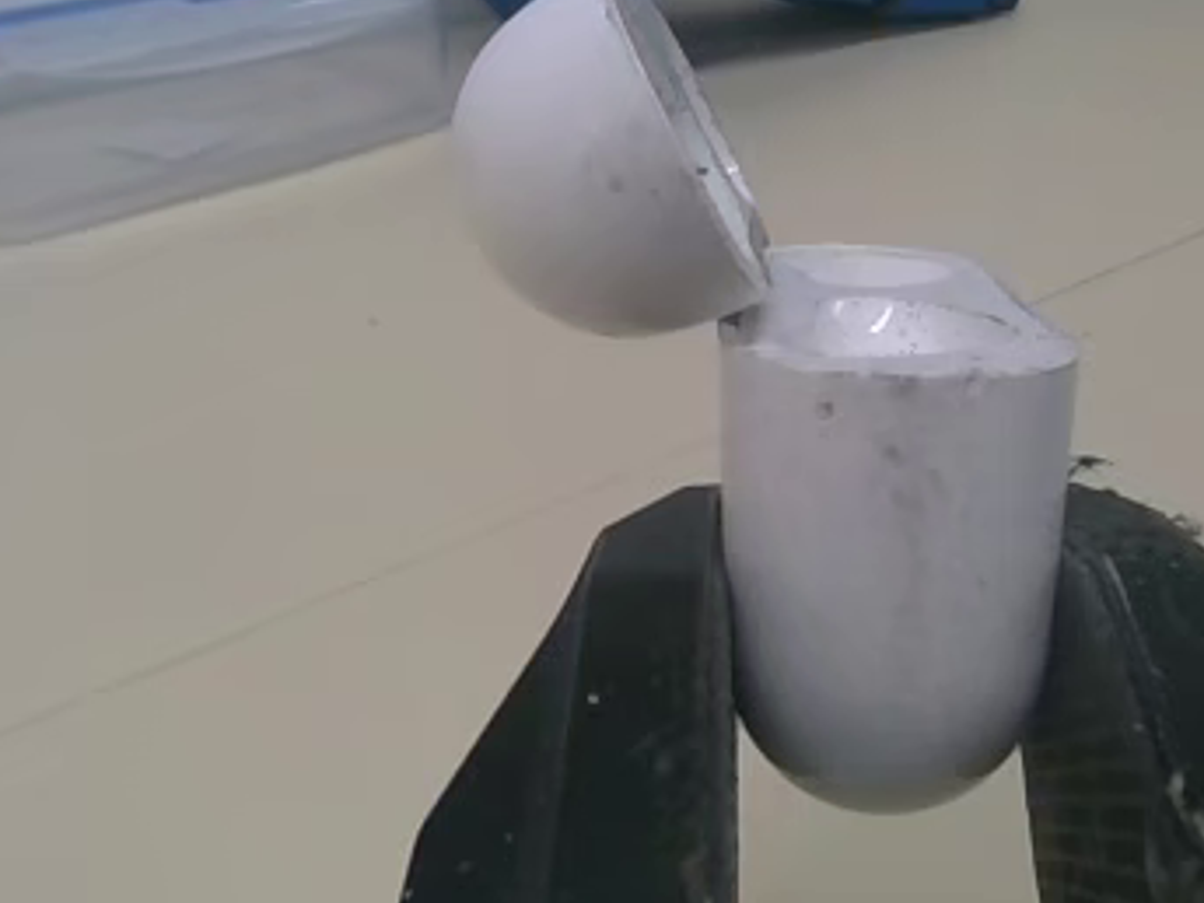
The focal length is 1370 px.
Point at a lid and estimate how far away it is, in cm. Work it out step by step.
Pixel: (607, 201)
Edges: (518, 14), (668, 327)
Size in pixels = √((668 − 518)² + (327 − 14)²) = 347 px
Actual size ≈ 1.9 cm
Distance = focal length × actual size ÷ size in pixels = 1370 × 1.9 ÷ 347 = 7.5 cm
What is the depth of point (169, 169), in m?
0.455
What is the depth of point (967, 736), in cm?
7.8
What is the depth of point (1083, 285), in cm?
39.8
